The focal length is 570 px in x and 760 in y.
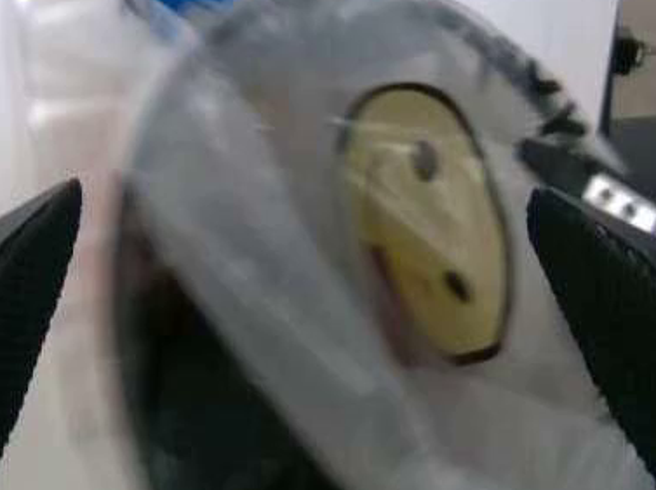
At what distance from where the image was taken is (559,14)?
2.139 feet

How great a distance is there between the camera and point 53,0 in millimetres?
350

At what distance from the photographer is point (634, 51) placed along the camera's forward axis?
1930 millimetres

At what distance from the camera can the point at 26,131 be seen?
389mm

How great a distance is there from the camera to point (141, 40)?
1.256 ft

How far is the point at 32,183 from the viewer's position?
40.2 centimetres
